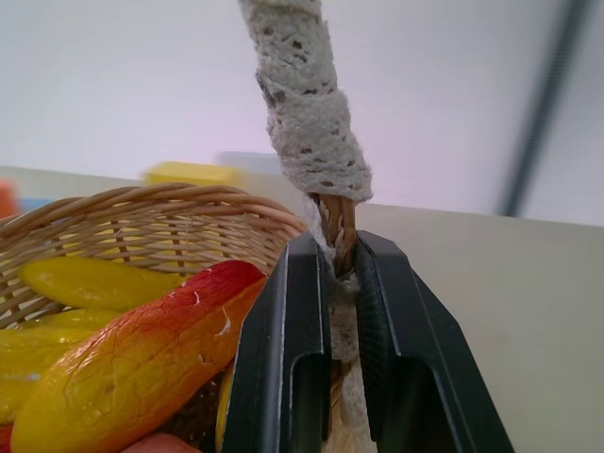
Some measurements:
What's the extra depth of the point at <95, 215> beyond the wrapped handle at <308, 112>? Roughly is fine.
153 millimetres
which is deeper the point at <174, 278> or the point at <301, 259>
the point at <174, 278>
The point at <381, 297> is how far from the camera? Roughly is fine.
67 millimetres
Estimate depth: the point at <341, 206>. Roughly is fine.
82 millimetres
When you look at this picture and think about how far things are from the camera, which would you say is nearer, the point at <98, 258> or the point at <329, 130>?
the point at <329, 130>
